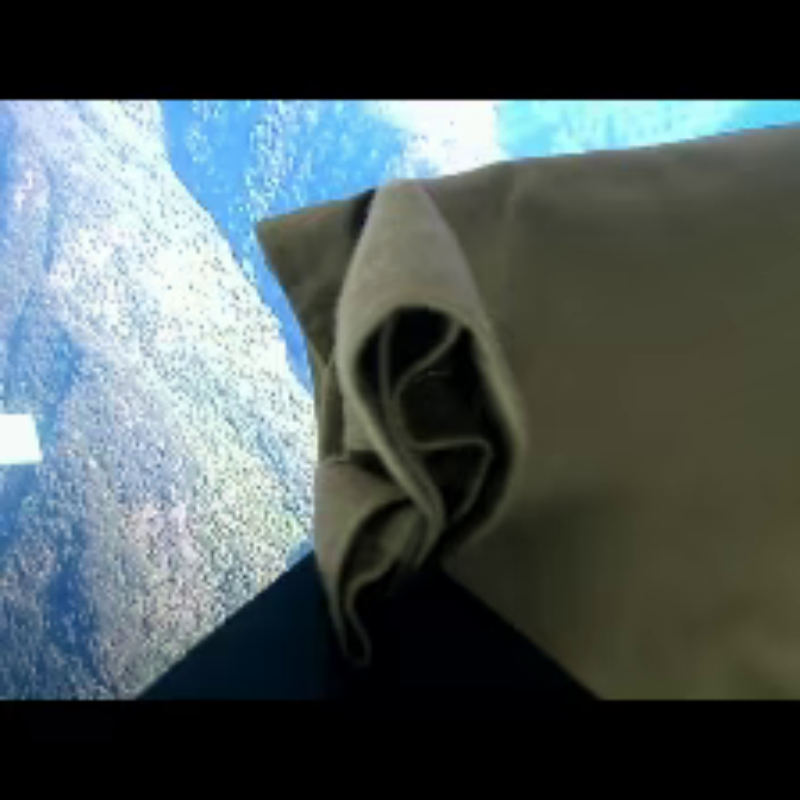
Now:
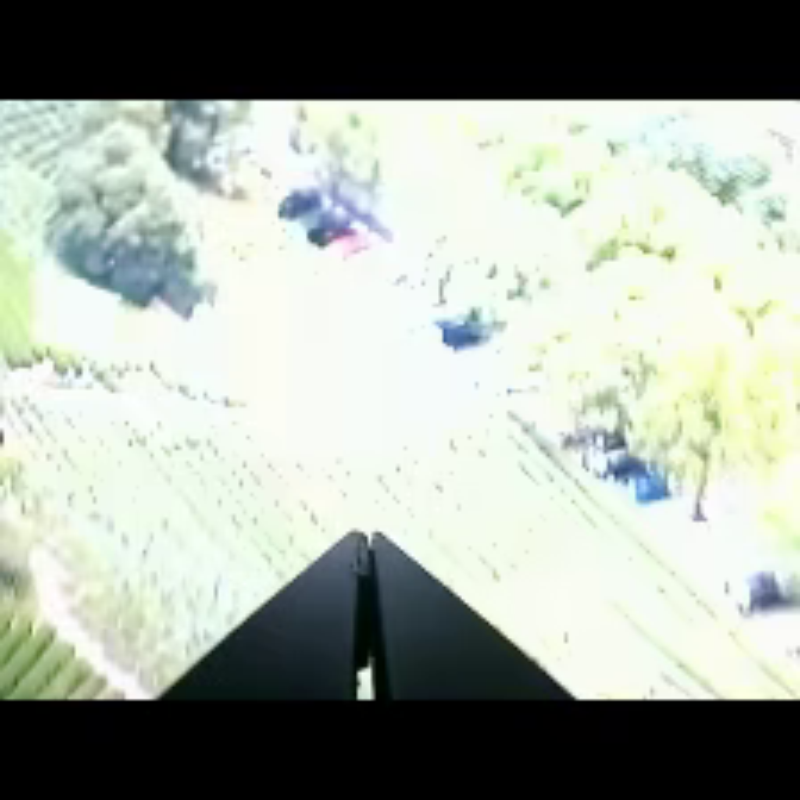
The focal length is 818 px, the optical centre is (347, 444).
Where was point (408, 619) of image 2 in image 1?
on the gripper
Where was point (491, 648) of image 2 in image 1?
on the gripper
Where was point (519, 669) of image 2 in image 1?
on the gripper
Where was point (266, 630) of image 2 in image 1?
on the gripper
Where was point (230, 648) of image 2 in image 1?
on the gripper
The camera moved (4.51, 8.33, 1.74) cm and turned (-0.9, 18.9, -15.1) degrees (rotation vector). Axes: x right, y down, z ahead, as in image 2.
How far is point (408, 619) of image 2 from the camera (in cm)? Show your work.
Same point in image 1: it moves with the camera, so can't triangulate
Estimated depth ≈ 12.2 cm
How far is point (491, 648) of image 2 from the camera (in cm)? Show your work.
Same point in image 1: it moves with the camera, so can't triangulate
Estimated depth ≈ 11.2 cm
